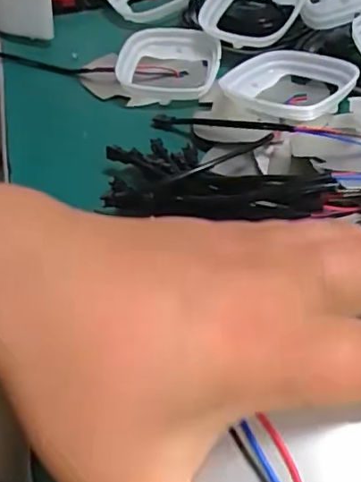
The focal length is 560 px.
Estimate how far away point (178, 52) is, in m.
0.497
